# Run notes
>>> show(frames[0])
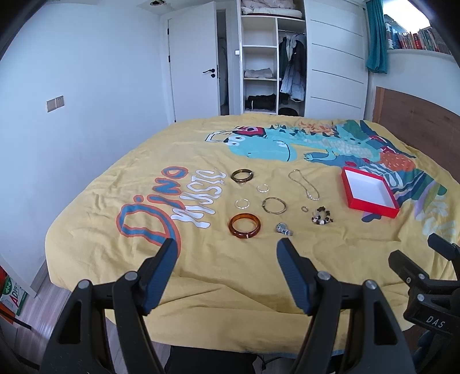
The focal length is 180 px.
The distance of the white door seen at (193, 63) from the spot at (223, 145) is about 171.4cm.
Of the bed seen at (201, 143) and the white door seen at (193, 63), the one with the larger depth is the white door.
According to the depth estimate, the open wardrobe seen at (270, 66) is 169.6cm from the camera.
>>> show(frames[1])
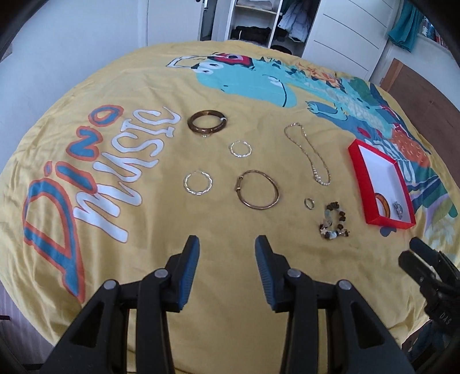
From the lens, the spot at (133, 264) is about 17.0cm away.
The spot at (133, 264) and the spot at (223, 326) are 12.2cm apart.
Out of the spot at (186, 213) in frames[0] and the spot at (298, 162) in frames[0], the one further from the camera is the spot at (298, 162) in frames[0].
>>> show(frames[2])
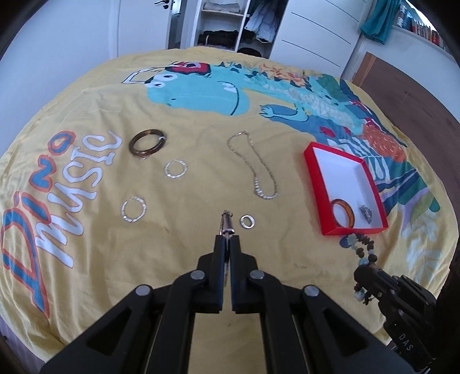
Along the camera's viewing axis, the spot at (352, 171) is 39.7cm out.
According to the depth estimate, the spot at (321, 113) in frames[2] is 55.9cm from the camera.
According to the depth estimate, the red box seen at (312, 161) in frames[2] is 34.2cm from the camera.
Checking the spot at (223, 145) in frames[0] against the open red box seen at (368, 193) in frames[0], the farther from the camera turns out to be the spot at (223, 145) in frames[0].
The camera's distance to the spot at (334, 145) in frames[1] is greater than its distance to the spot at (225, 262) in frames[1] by 16.7cm.
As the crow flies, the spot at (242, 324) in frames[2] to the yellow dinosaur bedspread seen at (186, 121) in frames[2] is 39.9cm.
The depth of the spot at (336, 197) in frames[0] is 49.4cm.
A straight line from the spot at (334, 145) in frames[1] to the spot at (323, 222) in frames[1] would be 22.7cm long.
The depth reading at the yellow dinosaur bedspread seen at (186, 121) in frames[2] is 37.1cm.
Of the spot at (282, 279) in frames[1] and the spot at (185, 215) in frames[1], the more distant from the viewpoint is the spot at (185, 215) in frames[1].
